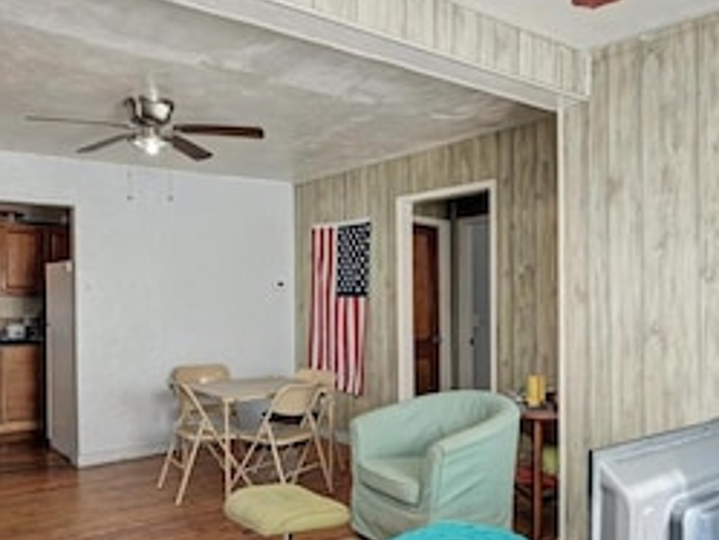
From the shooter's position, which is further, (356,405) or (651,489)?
(356,405)

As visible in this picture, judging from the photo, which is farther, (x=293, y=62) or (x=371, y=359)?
(x=371, y=359)

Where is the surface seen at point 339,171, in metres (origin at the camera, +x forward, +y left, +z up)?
(5.60, 0.22, 0.81)

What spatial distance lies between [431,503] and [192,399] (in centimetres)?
209

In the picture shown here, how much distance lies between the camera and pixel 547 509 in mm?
3835

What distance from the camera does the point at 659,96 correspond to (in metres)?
2.94

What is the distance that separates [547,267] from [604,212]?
1124mm

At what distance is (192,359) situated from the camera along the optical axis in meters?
5.46

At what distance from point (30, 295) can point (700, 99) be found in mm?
6004

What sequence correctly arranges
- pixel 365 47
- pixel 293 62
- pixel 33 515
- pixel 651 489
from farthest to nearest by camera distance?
pixel 33 515
pixel 293 62
pixel 365 47
pixel 651 489

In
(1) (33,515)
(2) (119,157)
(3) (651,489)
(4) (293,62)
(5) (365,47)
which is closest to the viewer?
(3) (651,489)

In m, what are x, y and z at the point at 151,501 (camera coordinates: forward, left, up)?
(4.01, 1.35, -1.48)

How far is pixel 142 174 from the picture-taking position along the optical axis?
5174 millimetres

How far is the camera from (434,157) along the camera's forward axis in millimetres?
4878

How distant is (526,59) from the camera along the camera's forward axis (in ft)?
9.58

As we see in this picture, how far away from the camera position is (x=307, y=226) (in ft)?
19.5

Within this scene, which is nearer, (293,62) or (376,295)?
(293,62)

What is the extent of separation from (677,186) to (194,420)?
11.2ft

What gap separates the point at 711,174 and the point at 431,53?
48.4 inches

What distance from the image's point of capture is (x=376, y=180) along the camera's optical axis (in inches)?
209

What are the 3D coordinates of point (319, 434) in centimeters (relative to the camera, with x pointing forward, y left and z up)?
(495, 35, -127)

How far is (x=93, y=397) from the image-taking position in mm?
4875

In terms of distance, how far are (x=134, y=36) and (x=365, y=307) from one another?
3125 millimetres
